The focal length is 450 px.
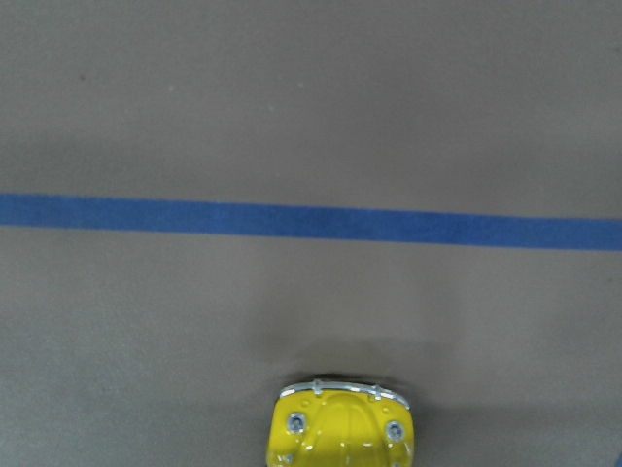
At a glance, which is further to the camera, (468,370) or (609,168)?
(468,370)

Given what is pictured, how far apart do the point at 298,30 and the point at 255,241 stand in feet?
0.19

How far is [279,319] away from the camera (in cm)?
14.8

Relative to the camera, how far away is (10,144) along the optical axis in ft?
0.40

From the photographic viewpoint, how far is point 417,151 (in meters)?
0.12

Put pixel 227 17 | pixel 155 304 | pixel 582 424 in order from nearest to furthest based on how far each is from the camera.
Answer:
pixel 227 17 < pixel 155 304 < pixel 582 424

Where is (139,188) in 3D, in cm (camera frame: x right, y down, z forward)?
(-4.8, -1.3, 12.7)

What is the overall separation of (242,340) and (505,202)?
0.306ft

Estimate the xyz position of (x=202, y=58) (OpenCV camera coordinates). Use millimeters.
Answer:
(-27, -44, 112)

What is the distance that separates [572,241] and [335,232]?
2.84 inches

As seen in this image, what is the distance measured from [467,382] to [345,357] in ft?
0.15

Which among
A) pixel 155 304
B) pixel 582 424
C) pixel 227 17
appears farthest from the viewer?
pixel 582 424

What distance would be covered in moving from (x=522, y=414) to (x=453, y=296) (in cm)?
6.4

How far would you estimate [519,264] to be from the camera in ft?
0.46

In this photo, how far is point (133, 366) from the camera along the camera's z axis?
156 millimetres

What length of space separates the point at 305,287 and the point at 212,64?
0.07 metres

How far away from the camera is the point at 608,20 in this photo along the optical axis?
11.0cm

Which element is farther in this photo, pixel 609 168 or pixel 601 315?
pixel 601 315

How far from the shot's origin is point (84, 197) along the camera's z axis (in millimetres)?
128

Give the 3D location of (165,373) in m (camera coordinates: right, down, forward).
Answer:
(-0.051, 0.048, 0.158)

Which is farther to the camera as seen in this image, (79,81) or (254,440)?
(254,440)

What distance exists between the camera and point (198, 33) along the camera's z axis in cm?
11.0

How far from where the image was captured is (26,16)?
107 millimetres
